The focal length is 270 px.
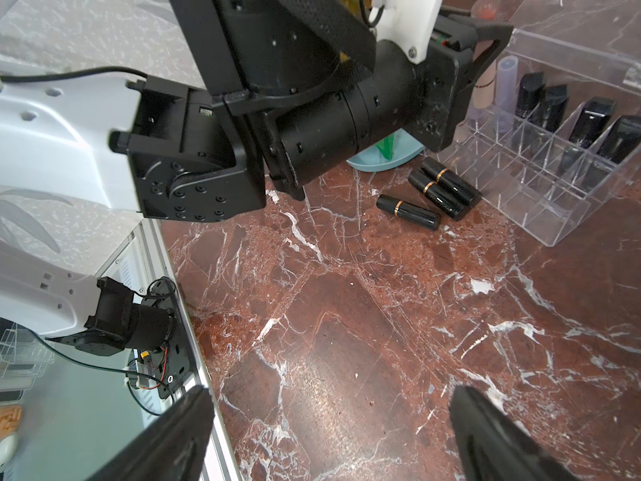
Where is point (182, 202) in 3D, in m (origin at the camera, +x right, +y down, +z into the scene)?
(-0.089, -0.023, 0.178)

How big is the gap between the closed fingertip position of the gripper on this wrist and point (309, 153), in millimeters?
129

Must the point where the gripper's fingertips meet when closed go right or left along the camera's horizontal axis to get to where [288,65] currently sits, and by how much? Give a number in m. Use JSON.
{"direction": "left", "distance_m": 0.019}

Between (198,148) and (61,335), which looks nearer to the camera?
(198,148)

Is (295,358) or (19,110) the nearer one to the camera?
(19,110)

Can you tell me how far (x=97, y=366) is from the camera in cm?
53.3

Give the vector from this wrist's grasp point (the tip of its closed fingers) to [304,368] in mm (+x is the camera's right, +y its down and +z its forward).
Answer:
(-23, 94, 236)

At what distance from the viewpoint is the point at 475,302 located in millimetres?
265

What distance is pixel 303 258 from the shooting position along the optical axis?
39.2 cm

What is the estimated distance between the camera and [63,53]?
462 mm

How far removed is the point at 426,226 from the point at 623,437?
0.705 feet

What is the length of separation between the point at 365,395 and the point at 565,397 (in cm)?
17.2

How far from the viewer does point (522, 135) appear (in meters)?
0.266

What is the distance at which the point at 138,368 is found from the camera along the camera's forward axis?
0.456 metres

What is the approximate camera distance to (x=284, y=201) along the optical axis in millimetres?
457

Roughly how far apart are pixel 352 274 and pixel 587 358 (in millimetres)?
226

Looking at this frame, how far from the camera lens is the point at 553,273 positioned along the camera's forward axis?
243mm

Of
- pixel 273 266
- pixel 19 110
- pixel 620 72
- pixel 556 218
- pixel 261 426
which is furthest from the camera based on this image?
pixel 273 266

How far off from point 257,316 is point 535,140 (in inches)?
15.09

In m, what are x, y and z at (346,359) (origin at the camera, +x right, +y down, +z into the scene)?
(0.030, 0.128, 0.308)

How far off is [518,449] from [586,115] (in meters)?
0.265

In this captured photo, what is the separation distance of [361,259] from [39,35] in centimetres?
59.3

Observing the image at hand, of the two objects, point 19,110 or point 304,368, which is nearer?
point 19,110

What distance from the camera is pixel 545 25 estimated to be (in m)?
0.339

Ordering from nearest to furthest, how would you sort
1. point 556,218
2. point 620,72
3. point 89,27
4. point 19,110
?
point 19,110 < point 620,72 < point 556,218 < point 89,27

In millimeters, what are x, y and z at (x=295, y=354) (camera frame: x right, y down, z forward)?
(-31, 135, 343)

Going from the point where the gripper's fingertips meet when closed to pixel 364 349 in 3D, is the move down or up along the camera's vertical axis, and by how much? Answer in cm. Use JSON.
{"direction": "down", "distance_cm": 6.4}
